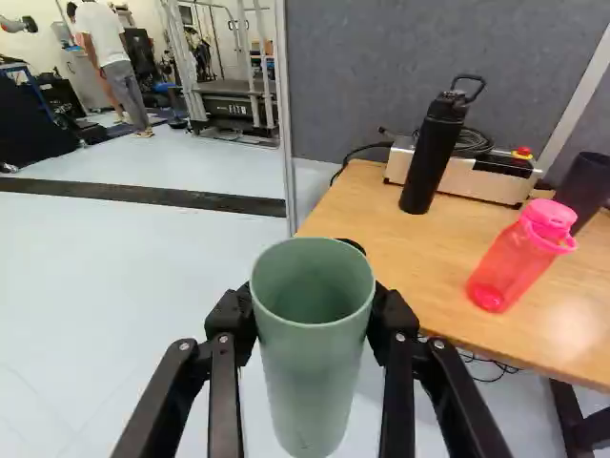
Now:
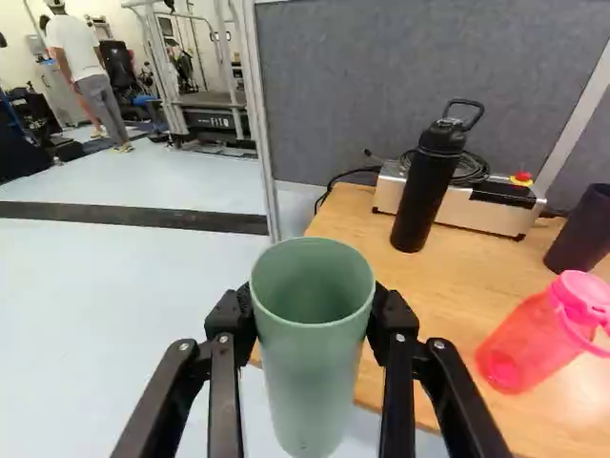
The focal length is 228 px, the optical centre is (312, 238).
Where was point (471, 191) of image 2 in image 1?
[474, 161]
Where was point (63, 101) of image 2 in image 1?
[87, 87]
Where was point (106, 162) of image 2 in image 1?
[129, 146]
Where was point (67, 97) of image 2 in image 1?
[91, 83]
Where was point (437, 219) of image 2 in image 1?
[441, 187]
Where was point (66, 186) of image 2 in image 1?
[92, 167]
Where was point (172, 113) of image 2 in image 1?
[191, 99]
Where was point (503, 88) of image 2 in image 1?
[509, 70]
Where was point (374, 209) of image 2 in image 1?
[385, 180]
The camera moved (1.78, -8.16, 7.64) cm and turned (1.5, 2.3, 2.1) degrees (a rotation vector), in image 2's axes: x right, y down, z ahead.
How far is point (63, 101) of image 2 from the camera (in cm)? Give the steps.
Same point in image 1: (87, 87)
Lens distortion: too large to triangulate
Estimated depth ≈ 428.6 cm
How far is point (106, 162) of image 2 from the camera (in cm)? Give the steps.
Same point in image 1: (129, 146)
Lens distortion: small
Corrected for the turn = (129, 146) rotated by (-1.5, -2.3, -2.1) degrees = (112, 157)
Parallax in x = 112 - 106 = 6 px, too small to triangulate
Estimated depth ≈ 287.5 cm
